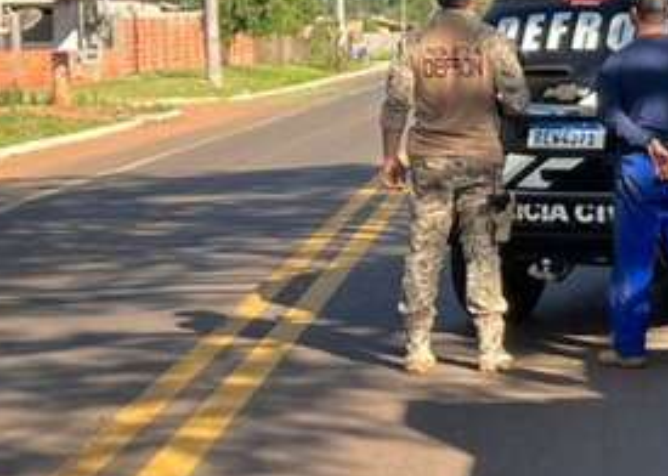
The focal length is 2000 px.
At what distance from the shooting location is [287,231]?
624 inches

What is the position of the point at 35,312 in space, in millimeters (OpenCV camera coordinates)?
(-1723, 429, 11678)

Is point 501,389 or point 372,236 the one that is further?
point 372,236

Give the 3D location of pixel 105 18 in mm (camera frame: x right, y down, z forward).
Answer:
(-7192, -6943, 63669)

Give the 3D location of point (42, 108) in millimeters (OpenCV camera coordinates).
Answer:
(-5864, -2621, 40736)

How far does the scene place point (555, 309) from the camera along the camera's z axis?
37.2 feet

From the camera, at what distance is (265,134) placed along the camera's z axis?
33.2 m

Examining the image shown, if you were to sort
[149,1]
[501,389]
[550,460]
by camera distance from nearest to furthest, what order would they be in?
[550,460] → [501,389] → [149,1]

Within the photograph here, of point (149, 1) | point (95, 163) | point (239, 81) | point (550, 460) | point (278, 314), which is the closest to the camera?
point (550, 460)

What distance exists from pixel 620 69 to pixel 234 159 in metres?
17.5

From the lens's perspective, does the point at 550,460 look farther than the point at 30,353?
No

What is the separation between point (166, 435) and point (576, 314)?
378 cm

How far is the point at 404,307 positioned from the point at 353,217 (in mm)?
7415

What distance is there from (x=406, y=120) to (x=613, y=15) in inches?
54.8

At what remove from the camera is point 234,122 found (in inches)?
1537

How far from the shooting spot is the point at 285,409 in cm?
851

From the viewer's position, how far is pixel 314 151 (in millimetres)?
27253

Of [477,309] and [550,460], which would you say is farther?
[477,309]

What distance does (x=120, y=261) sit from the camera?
14.3 meters

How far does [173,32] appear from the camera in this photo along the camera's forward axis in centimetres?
7080

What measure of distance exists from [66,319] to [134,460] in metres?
3.86

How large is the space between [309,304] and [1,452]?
397 cm

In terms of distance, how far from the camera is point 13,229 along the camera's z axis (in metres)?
17.1
